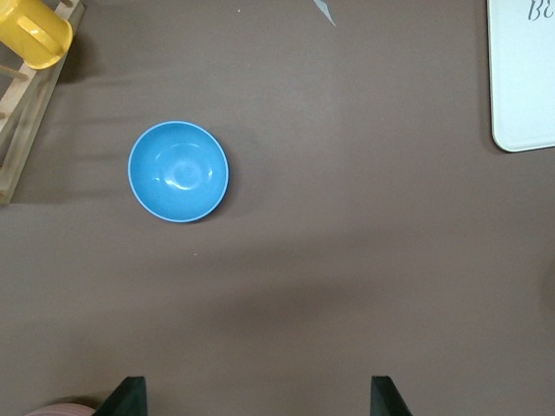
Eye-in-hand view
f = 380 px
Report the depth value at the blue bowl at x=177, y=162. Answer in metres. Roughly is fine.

0.55

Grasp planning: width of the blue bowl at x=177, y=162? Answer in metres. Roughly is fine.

0.14

